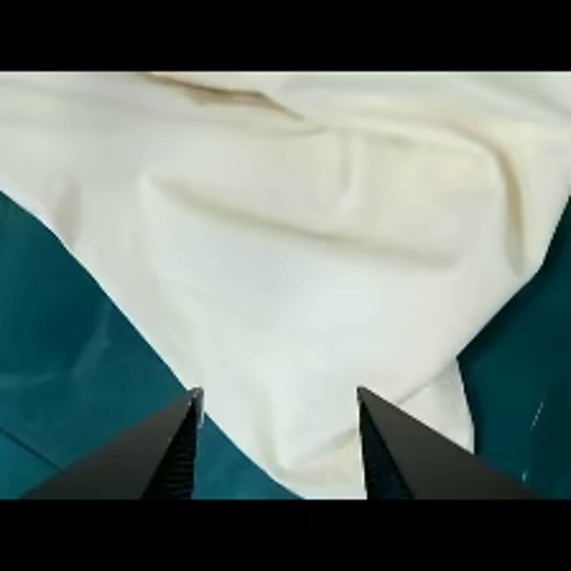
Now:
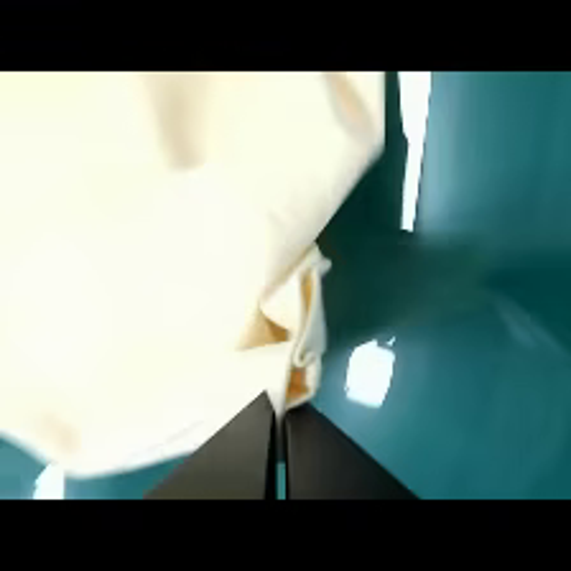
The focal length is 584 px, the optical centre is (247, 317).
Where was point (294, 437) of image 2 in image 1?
on the gripper
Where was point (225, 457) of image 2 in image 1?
on the gripper
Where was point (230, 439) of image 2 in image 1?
on the gripper
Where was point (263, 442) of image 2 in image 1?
on the gripper
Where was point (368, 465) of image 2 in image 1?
on the gripper
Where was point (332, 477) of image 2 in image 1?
on the gripper
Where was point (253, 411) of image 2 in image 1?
on the gripper
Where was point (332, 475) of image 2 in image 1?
on the gripper
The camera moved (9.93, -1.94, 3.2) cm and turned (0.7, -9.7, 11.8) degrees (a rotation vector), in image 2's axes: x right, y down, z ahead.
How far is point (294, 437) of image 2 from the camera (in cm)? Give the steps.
Same point in image 1: it moves with the camera, so can't triangulate
Depth ~ 13.5 cm
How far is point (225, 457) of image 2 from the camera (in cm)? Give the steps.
Same point in image 1: it moves with the camera, so can't triangulate
Depth ~ 12.1 cm
